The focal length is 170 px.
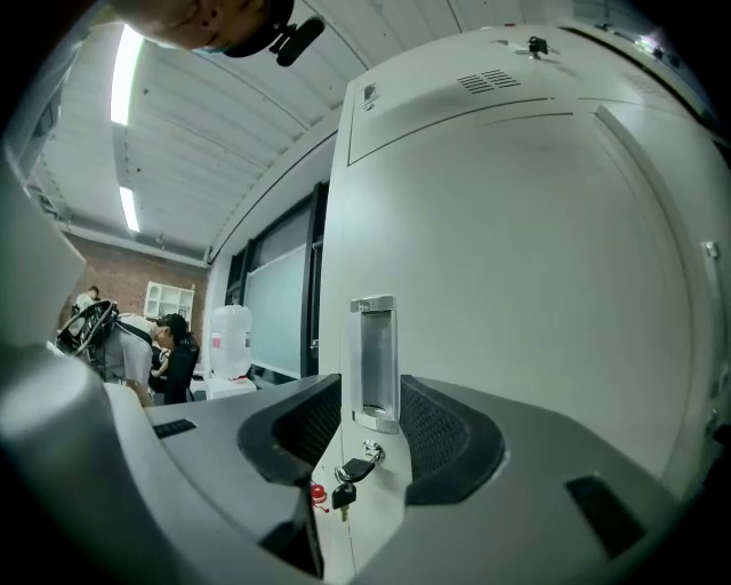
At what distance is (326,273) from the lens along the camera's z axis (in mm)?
177

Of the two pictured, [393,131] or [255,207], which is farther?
[255,207]

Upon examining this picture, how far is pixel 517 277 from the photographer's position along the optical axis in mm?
82

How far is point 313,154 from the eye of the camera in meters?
1.211

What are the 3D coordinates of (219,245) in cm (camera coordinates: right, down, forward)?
(-273.5, -87.6, 260.9)

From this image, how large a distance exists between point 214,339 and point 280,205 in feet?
5.243

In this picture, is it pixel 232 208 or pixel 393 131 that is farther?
pixel 232 208

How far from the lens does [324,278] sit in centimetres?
17.6

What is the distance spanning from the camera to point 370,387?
12.3 cm

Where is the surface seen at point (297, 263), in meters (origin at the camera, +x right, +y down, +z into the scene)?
(-0.649, -0.270, 1.563)

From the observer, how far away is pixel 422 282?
11.7 centimetres

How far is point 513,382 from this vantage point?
73mm

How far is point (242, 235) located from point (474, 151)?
307.1cm

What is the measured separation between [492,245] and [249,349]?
1.289 metres

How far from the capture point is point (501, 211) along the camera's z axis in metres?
0.091

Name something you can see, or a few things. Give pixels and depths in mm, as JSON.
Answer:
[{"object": "locker door", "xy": [514, 287], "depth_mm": 82}]

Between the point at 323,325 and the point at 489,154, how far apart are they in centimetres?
21.0

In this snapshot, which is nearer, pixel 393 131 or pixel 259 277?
pixel 393 131
